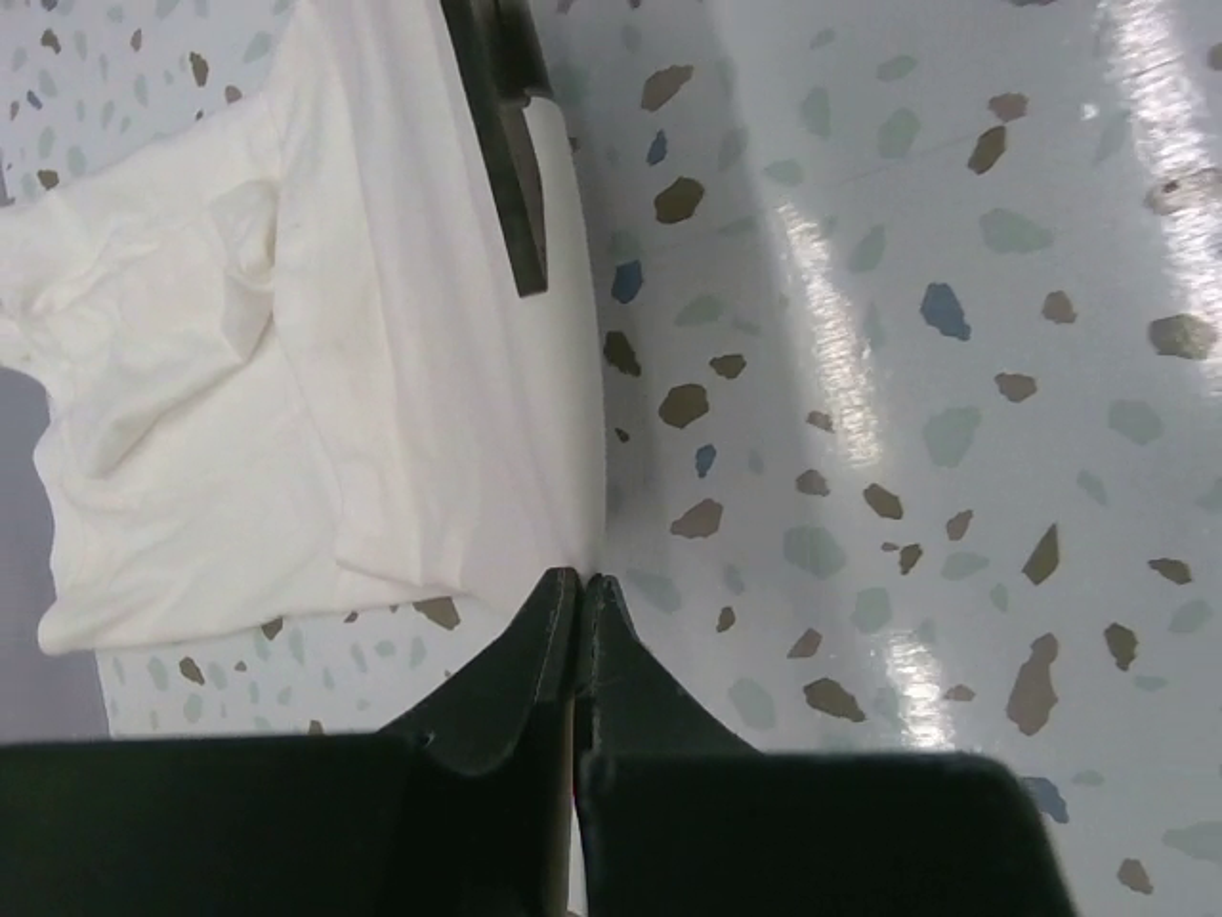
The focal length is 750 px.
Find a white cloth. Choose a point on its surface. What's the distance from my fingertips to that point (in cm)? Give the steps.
Where the fingertips would meet: at (582, 587), depth ~ 14.8 cm
White cloth: at (316, 409), depth ~ 31.8 cm
Ahead = object depth - fingertip depth = 31.8 - 14.8 = 17.0 cm
Right of the fingertips ~ -12.4 cm
Down from the fingertips ~ -4.8 cm
Total distance = sqrt(ahead**2 + right**2 + down**2) = sqrt(17.0**2 + (-12.4)**2 + (-4.8)**2) = 21.6 cm
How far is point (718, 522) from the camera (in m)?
0.26
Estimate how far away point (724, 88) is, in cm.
24.9
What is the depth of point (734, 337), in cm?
25.3
